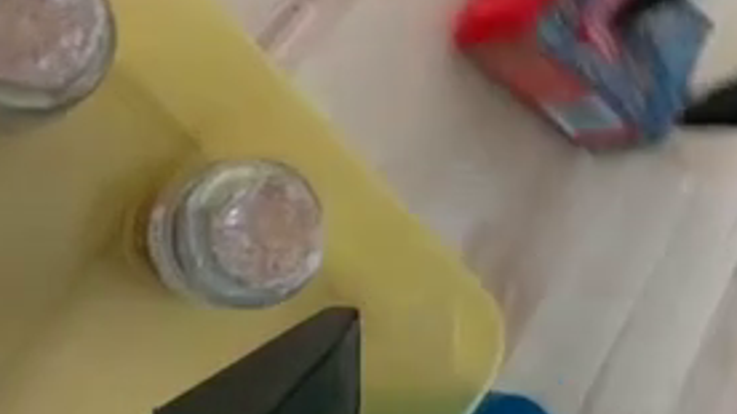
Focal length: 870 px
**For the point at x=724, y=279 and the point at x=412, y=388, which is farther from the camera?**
the point at x=724, y=279

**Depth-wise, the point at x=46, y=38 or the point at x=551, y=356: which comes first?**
the point at x=46, y=38

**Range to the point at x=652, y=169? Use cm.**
roughly 37.1 cm

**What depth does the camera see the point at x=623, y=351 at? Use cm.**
roughly 36.1 cm

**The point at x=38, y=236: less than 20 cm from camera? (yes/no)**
no

